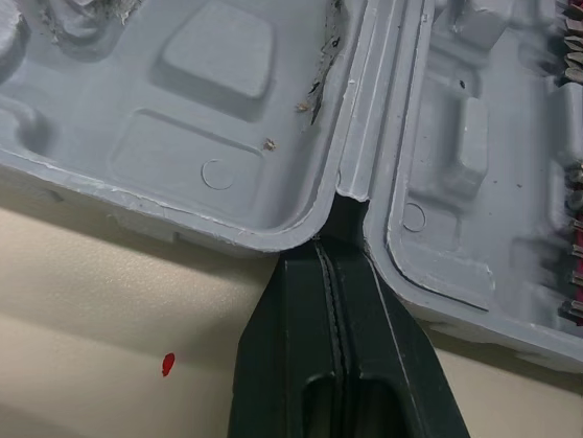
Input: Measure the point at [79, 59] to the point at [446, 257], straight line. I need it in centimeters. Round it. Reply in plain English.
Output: The actual distance between the point at [79, 59] and the point at [446, 257] is close to 9 cm.
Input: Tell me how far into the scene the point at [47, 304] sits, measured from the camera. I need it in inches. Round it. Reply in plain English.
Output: The point at [47, 304] is at a depth of 3 in.
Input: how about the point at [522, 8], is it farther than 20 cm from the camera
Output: no
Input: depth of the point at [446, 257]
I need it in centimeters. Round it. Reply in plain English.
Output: The depth of the point at [446, 257] is 9 cm.
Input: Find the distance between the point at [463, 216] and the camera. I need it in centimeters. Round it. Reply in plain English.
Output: From where the picture was taken, the point at [463, 216] is about 11 cm away.
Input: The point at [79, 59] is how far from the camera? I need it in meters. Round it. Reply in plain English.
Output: Measured from the camera, the point at [79, 59] is 0.09 m away.
